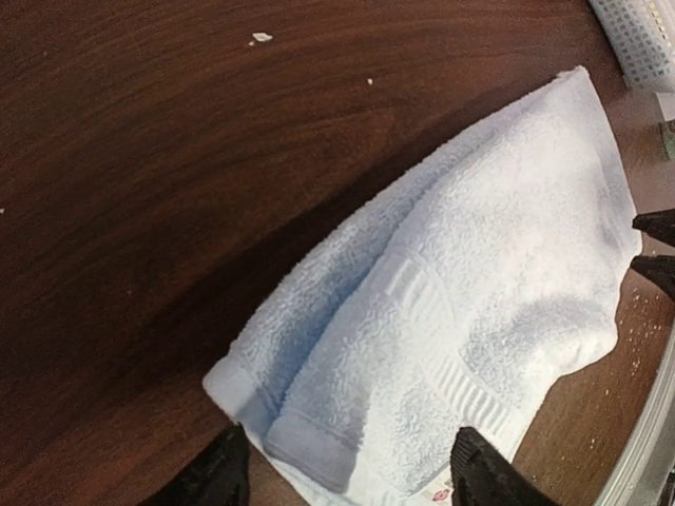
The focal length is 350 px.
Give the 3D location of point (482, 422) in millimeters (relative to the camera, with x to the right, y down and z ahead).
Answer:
(69, 80, 159)

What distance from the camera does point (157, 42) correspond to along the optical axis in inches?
4.37

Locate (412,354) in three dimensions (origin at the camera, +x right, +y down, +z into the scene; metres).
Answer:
(0.024, 0.033, 0.124)

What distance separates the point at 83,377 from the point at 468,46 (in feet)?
0.87

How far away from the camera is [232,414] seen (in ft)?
0.31

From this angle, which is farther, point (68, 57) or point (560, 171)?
point (560, 171)

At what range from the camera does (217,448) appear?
7.6 centimetres

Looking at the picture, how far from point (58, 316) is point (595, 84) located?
1.534ft

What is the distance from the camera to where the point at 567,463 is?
240mm

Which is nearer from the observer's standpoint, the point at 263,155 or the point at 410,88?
the point at 263,155

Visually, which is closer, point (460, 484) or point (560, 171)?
point (460, 484)

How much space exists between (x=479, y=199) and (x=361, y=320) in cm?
8.4

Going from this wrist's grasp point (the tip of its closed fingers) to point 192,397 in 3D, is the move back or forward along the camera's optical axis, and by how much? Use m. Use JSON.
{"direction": "forward", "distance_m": 0.024}

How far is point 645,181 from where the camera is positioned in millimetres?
347

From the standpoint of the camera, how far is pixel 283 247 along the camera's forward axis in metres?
0.14

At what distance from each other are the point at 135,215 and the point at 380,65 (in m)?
0.13

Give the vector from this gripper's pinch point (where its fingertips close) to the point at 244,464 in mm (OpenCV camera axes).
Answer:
(-30, 3, -8)

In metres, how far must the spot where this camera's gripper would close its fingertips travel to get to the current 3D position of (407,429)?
0.06

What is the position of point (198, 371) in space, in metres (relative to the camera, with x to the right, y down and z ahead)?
(-0.054, 0.040, 0.119)

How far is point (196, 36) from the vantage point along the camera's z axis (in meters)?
0.12

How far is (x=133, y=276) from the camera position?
109 millimetres

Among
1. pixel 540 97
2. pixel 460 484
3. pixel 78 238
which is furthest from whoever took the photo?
pixel 540 97

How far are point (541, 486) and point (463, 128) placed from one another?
0.909 feet

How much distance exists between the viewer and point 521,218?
17.2 cm

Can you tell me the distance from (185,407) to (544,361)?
7.01 inches

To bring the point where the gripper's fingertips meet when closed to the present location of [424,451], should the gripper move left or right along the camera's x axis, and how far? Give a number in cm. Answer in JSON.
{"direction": "right", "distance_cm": 3.5}

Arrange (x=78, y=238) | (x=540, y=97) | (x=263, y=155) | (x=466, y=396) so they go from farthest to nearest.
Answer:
1. (x=540, y=97)
2. (x=466, y=396)
3. (x=263, y=155)
4. (x=78, y=238)
